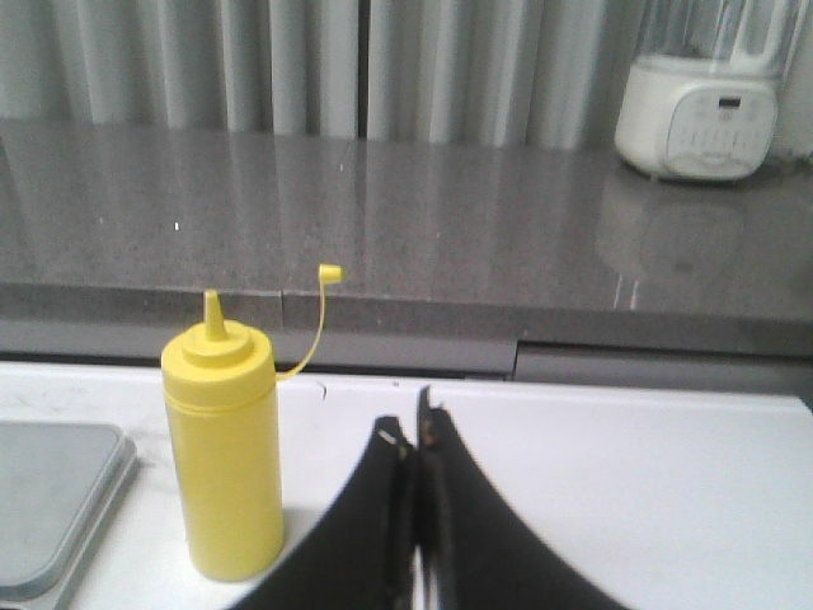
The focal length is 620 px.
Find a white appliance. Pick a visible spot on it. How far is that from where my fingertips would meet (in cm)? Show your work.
Where the fingertips would meet: at (418, 462), depth ≈ 11.7 cm
White appliance: at (709, 64), depth ≈ 89.8 cm
Forward = object depth - fingertip depth = 89.8 - 11.7 = 78.1 cm
Right of the fingertips ≈ 43.3 cm
Down from the fingertips ≈ -35.4 cm
Distance = sqrt(forward^2 + right^2 + down^2) = sqrt(78.1^2 + 43.3^2 + (-35.4)^2) = 96.1 cm
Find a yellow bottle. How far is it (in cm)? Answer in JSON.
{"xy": [221, 378], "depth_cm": 33.4}
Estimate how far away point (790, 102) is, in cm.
105.1
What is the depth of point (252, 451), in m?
0.362
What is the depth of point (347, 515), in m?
0.080
